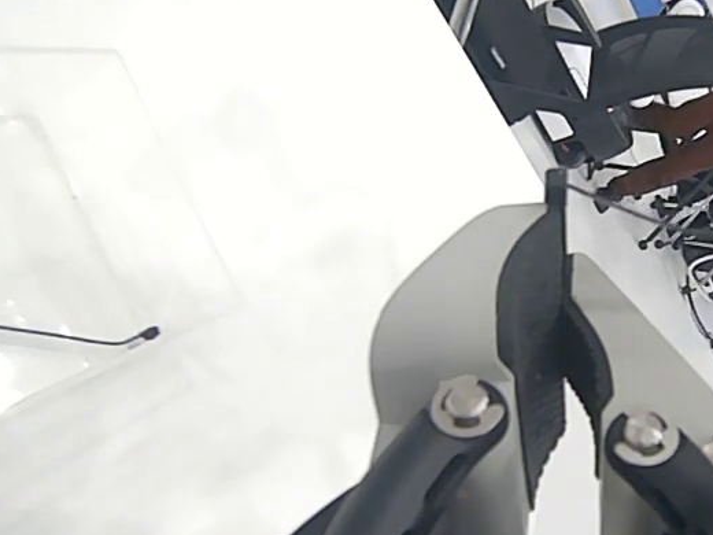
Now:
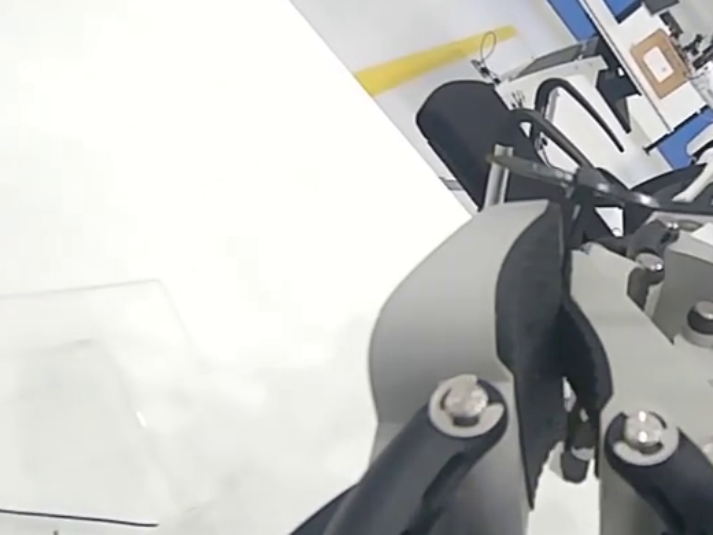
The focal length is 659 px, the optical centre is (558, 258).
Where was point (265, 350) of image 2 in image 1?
[231, 153]
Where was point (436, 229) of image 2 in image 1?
[415, 40]
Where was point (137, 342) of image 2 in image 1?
[82, 125]
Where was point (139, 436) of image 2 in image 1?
[88, 240]
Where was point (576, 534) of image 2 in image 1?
hidden
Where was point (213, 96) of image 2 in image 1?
out of view
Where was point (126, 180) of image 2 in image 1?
out of view
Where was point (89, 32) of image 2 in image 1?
out of view
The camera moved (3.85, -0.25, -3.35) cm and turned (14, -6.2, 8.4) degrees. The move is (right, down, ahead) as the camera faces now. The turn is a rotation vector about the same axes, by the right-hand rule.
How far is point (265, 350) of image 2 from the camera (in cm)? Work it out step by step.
Match in image 1: (231, 153)
Lens distortion: small
Corrected for the turn = (231, 153) rotated by (-14, 6.2, -8.4) degrees = (316, 357)
Shift in x = 316 − 265 = 51 px
Pixels from centre = 316 − 558 = -242 px
Depth = (focal length × move right − pixels from centre × move ahead) ÷ shift = (659 × 3.85 − (-242) × (-3.35)) ÷ 51 = (2537.15 − 810.7) ÷ 51 = 1726.45 ÷ 51 = 33.9 cm
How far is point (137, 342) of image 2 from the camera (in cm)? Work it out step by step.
Match in image 1: (82, 125)
Lens distortion: too large to triangulate
Depth ≈ 28.2 cm
